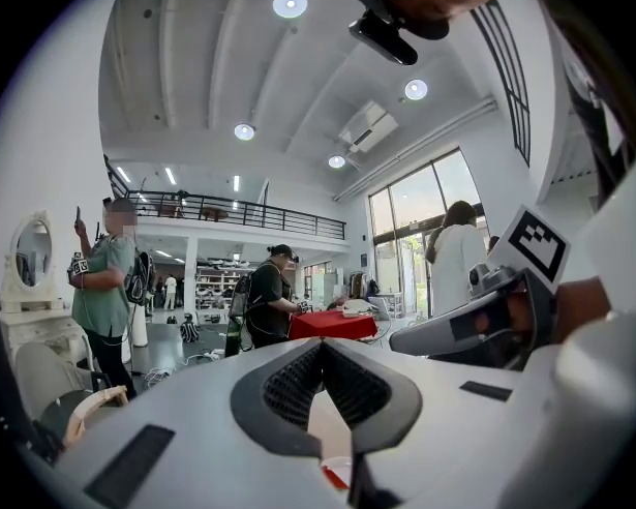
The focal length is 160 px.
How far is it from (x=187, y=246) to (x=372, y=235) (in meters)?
5.660

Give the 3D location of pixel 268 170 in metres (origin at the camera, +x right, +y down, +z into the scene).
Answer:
(-1.767, -3.023, 5.124)

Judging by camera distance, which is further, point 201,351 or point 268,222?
point 268,222

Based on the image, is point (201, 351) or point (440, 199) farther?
point (440, 199)

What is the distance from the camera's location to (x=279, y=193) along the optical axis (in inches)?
209.69

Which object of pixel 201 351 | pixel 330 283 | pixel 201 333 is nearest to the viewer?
pixel 201 351

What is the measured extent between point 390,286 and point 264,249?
167.70 inches

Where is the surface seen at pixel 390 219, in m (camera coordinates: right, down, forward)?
(2.390, -1.161, 4.876)

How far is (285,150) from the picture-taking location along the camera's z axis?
516.3cm

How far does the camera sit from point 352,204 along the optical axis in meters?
6.013

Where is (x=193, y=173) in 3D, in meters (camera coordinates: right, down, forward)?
(-4.578, -3.047, 4.589)

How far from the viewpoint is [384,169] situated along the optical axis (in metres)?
4.533

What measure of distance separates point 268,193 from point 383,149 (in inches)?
163.83

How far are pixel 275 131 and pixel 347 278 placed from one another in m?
5.723

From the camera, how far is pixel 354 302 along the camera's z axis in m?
4.061

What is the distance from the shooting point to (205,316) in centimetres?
372.7

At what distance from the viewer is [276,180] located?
5.296m

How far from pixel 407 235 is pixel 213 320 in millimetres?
6214

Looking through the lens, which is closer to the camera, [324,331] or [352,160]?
[324,331]

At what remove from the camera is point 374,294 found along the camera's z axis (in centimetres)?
451.0

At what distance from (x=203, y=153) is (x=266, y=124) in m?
2.297

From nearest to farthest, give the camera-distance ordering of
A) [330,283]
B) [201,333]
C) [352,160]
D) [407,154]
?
[201,333] → [407,154] → [352,160] → [330,283]

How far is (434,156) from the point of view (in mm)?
3472
